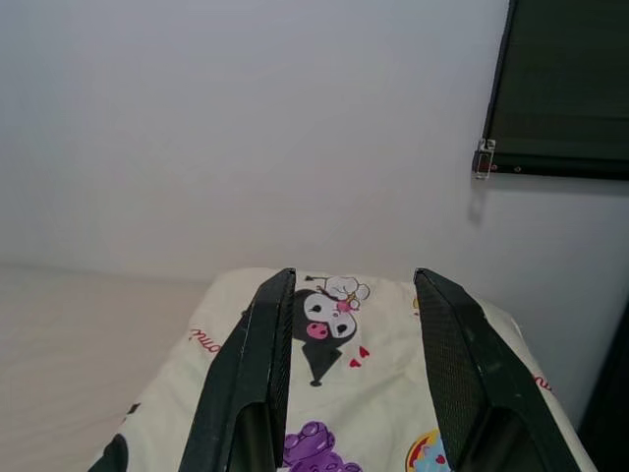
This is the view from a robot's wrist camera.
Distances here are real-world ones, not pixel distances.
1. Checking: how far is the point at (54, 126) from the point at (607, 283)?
127.6 cm
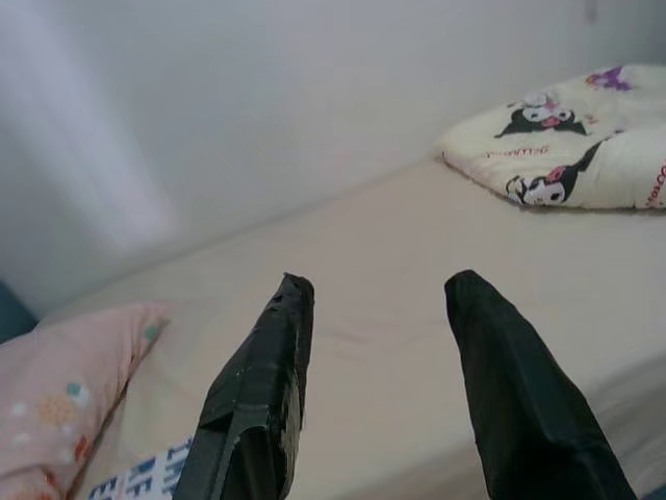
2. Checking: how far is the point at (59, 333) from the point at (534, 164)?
100.8 cm
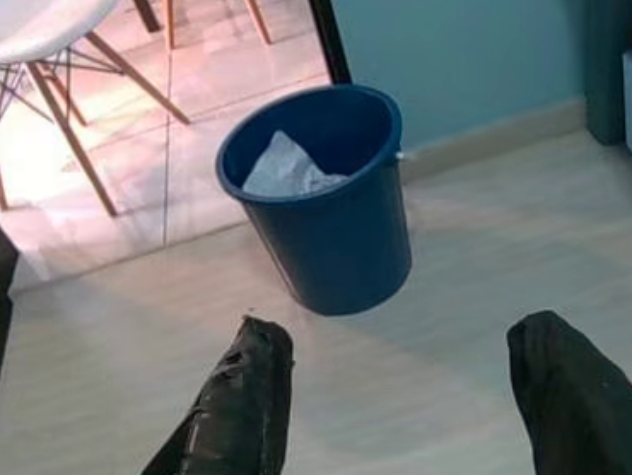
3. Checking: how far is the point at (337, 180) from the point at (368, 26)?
25.5 cm
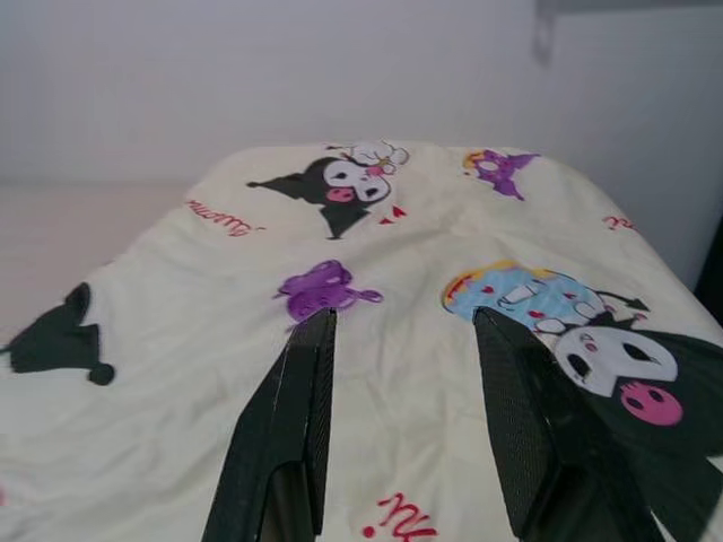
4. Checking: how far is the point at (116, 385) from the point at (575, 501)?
36.3 cm
